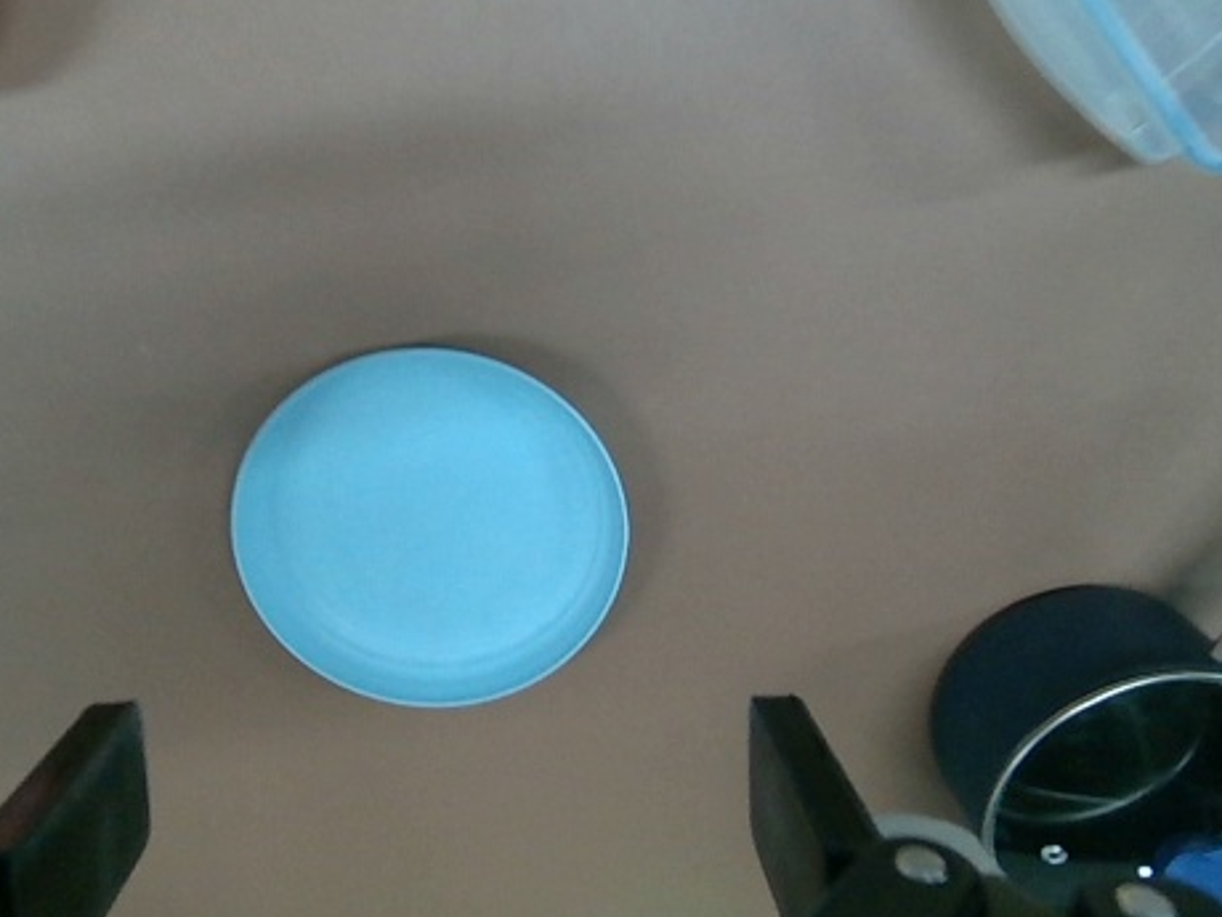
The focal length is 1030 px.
The light blue plate at pixel 426,509 is roughly 20 cm across.
The picture puts the light blue plate at pixel 426,509 at a depth of 53 cm.
